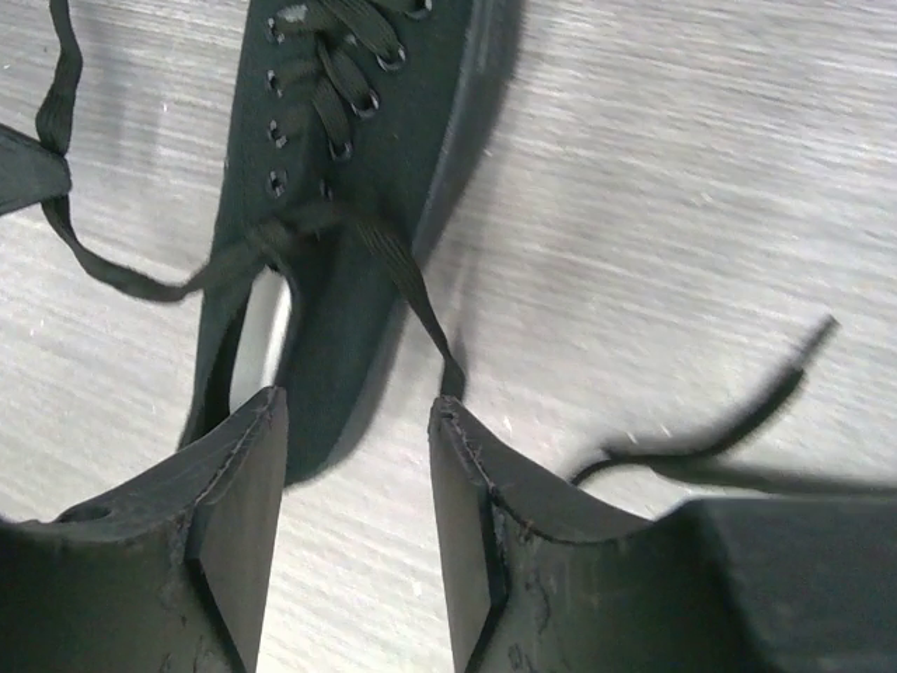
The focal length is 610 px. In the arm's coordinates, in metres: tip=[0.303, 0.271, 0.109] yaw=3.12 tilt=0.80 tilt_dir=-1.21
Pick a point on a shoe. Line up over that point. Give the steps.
Shoe: pixel (374, 76)
Where the gripper would land: (442, 350)
Offset right in the picture: about -0.014 m
Offset up in the picture: about 0.092 m
Picture right, in the arm's axes = (cos(yaw), sin(yaw)) = (cos(3.12), sin(3.12)) = (-1.000, 0.022)
Picture up, in the arm's axes = (-sin(yaw), cos(yaw)) = (-0.022, -1.000)
Move = offset right * picture right + offset up * picture up = -0.014 * (-1.000, 0.022) + 0.092 * (-0.022, -1.000) = (0.012, -0.092) m
New position = tip + move = (0.303, 0.271) + (0.012, -0.092) = (0.315, 0.179) m
Length of the move = sqrt(0.012^2 + (-0.092)^2) = 0.093 m
Lined up before the move (within 0.02 m)? 0.093 >= 0.02, so no
